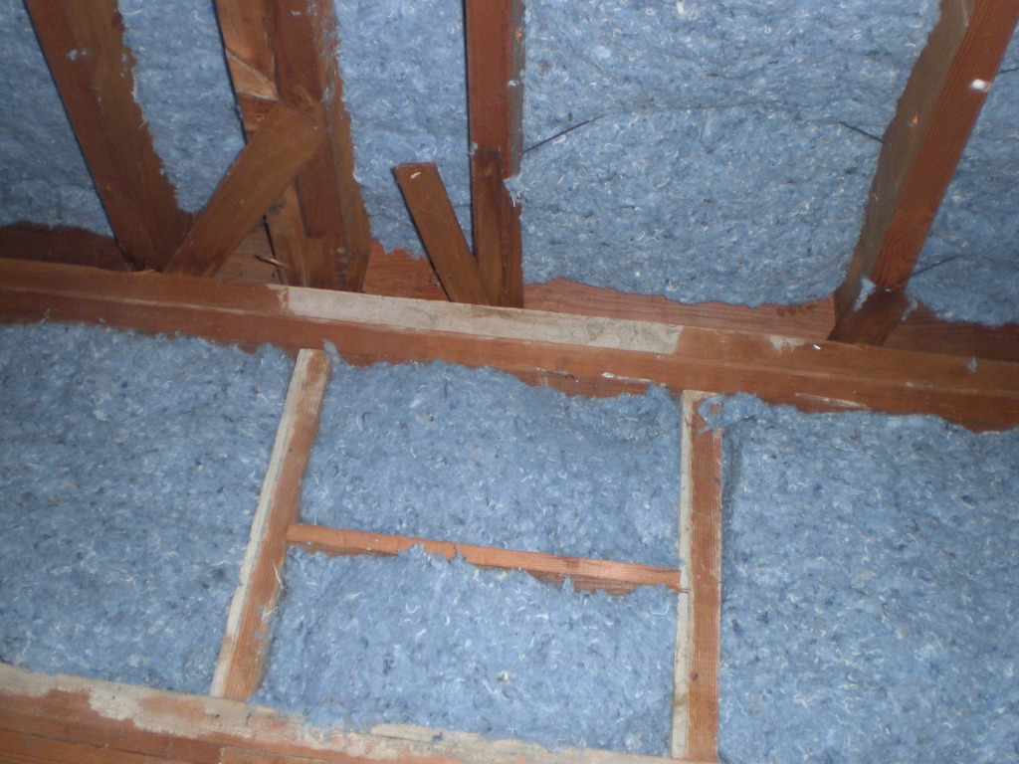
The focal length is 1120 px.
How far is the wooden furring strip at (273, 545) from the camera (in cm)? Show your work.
Opposite edges: (316, 349), (231, 700)
Real size ~ 35.8 cm
Size in pixels = sqrt((316 - 231)**2 + (700 - 349)**2) = 361 px
Distance from the camera = focal length * real size / size in pixels = 1120 * 35.8 / 361 = 111.1 cm
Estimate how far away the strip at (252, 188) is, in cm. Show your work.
Opposite edges: (307, 109), (186, 274)
Real size ~ 21.0 cm
Size in pixels = sqrt((307 - 186)**2 + (274 - 109)**2) = 205 px
Distance from the camera = focal length * real size / size in pixels = 1120 * 21.0 / 205 = 114.7 cm
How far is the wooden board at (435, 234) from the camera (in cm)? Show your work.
Opposite edges: (412, 163), (470, 304)
Real size ~ 15.7 cm
Size in pixels = sqrt((470 - 412)**2 + (304 - 163)**2) = 152 px
Distance from the camera = focal length * real size / size in pixels = 1120 * 15.7 / 152 = 115.7 cm
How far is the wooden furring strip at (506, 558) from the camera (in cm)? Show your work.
Opposite edges: (288, 533), (680, 583)
Real size ~ 37.9 cm
Size in pixels = sqrt((680 - 288)**2 + (583 - 533)**2) = 395 px
Distance from the camera = focal length * real size / size in pixels = 1120 * 37.9 / 395 = 107.5 cm
